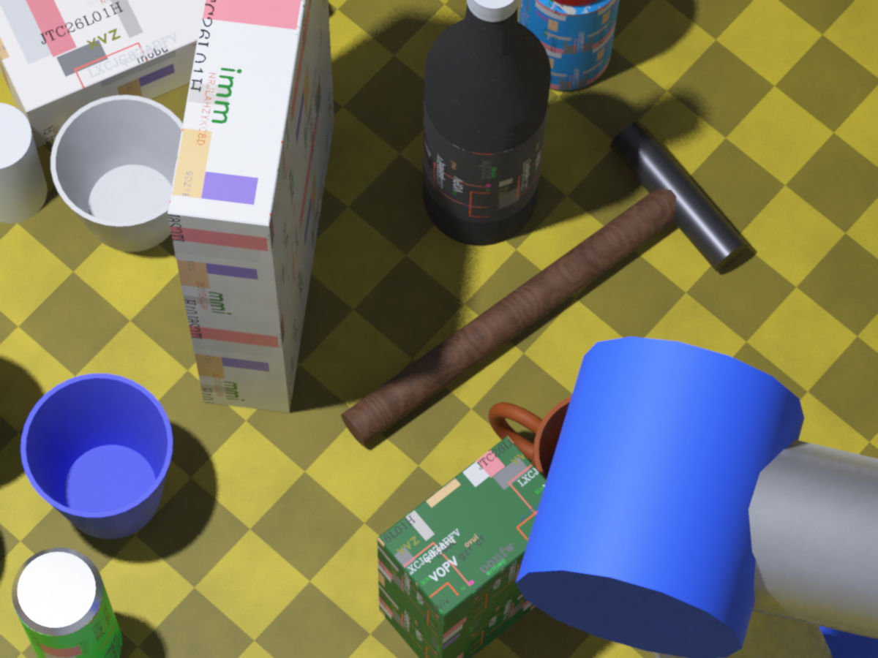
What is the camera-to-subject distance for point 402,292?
1.92m

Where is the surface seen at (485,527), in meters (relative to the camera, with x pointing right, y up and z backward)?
(0.027, -0.114, -1.691)

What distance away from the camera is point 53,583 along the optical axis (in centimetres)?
170.6

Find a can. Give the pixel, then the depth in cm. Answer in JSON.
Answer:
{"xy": [65, 606], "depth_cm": 170.2}

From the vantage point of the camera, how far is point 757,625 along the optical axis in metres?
1.38

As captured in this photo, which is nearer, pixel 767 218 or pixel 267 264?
pixel 267 264

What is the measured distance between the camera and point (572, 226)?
1933 millimetres

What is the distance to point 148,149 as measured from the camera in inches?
75.64

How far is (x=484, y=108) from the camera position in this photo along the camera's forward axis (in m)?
1.74

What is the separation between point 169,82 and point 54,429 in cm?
26.8

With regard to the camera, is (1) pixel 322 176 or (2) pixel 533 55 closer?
(2) pixel 533 55

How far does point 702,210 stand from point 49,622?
0.51 meters

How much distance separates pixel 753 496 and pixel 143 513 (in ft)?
2.03

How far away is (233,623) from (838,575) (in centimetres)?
63.3

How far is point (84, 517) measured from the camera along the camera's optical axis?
69.59 inches

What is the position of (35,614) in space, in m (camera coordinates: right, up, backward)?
(-0.233, -0.165, -1.700)

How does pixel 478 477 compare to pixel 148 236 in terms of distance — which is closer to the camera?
pixel 478 477

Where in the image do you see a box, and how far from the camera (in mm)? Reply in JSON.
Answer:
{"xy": [462, 557], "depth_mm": 1685}

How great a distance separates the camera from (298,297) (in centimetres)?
183.9
